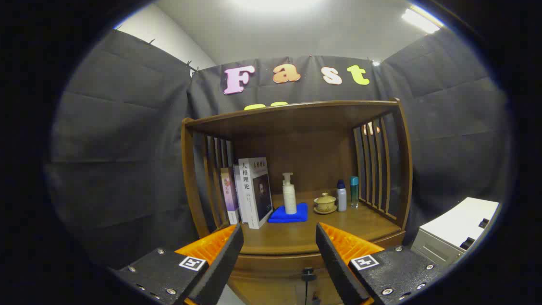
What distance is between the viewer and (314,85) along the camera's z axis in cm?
105.5

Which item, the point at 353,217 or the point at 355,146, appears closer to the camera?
the point at 353,217

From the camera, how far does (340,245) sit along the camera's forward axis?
89 millimetres

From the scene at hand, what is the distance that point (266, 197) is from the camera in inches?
22.43

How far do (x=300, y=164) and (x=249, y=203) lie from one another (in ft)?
0.982

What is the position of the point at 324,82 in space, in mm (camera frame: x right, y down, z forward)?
(403, -625, 1052)

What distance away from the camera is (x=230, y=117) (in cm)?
34.2

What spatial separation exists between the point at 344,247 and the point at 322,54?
1532mm

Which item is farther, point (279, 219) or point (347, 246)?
point (279, 219)

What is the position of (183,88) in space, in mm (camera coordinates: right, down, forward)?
(-702, -595, 1016)

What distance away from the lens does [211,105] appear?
1.089m

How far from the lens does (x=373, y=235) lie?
0.960 ft

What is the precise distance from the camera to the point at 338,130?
64.2 cm

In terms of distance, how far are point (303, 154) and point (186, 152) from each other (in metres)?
0.468

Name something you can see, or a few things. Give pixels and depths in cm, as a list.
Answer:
- folded blue cloth (289, 214): 51.6 cm
- lidded ceramic cup (325, 202): 50.4 cm
- white pump bottle (289, 194): 54.8 cm

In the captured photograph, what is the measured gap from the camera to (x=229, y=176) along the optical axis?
51.0 centimetres

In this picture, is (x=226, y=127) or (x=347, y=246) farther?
(x=226, y=127)

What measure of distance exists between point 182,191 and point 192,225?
258mm
